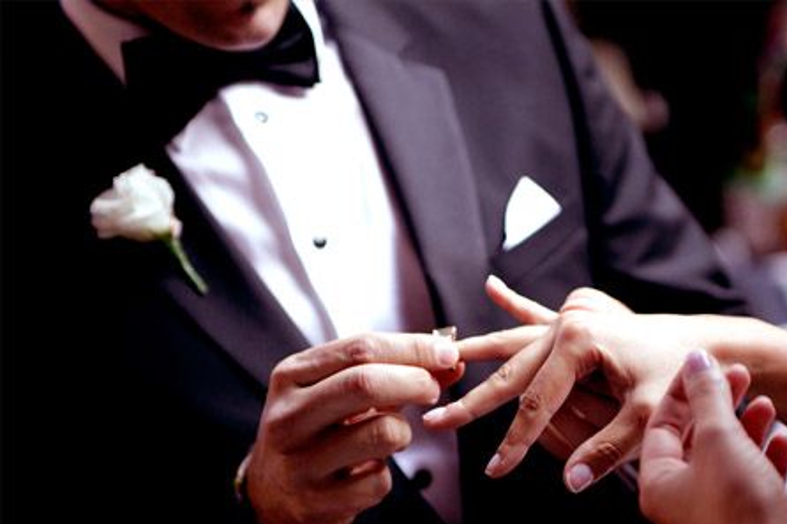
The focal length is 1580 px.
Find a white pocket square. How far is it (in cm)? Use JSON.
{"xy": [526, 212], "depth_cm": 122.9}
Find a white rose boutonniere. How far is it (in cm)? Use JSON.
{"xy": [143, 216], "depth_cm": 111.1}
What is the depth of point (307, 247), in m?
1.173
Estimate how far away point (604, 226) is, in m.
1.290
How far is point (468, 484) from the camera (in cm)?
120.0
